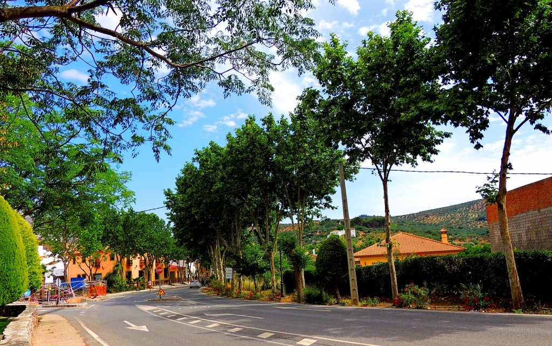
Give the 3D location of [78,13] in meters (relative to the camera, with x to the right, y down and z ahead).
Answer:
(-5.20, -4.21, 9.89)

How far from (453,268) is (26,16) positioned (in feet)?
57.6

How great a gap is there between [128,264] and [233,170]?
2352 inches

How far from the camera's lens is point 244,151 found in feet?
77.7

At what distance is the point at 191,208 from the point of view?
107 feet

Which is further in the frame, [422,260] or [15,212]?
[422,260]

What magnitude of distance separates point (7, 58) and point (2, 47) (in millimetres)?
1467

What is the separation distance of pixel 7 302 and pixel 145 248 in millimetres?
50513

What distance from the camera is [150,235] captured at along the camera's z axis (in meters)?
56.7

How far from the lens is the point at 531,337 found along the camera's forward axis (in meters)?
7.30

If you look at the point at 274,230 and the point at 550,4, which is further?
the point at 274,230

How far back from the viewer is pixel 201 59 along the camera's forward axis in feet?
35.4

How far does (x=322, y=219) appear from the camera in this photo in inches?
1013

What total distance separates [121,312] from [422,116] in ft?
57.3

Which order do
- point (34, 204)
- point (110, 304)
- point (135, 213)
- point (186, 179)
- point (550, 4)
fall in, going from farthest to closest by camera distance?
point (135, 213) → point (186, 179) → point (110, 304) → point (34, 204) → point (550, 4)

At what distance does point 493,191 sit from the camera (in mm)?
13211

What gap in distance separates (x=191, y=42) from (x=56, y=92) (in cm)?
424

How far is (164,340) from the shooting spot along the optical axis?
392 inches

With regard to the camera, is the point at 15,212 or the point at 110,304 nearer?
the point at 15,212

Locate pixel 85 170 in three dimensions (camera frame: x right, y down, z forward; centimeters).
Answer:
(-573, -8, 1127)

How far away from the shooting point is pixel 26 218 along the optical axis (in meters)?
32.2

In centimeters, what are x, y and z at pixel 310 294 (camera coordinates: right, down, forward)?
(190, 672, 2075)

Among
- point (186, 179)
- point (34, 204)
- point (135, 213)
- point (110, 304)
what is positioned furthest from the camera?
point (135, 213)
